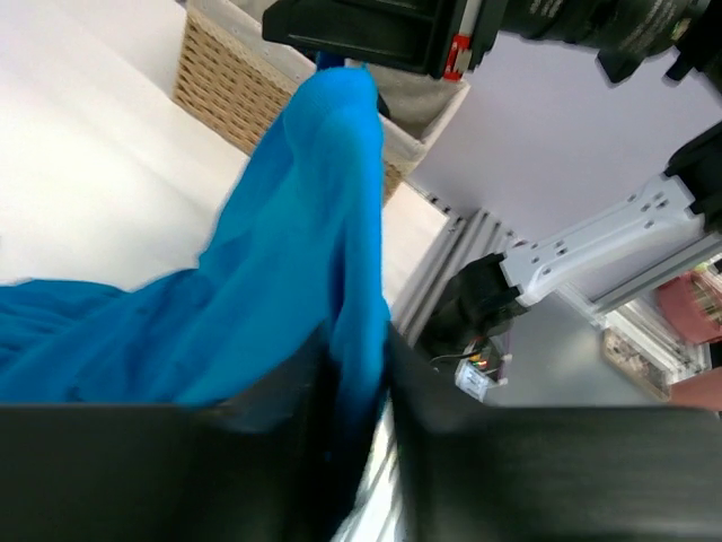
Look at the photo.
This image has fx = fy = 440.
* **depth offset the spot at pixel (431, 99) relative to the spot at pixel (226, 61):** 6.4 inches
* **estimated depth of the spot at pixel (223, 60):** 22.4 inches
* **the spot at pixel (78, 328) camera distance:** 15.1 inches
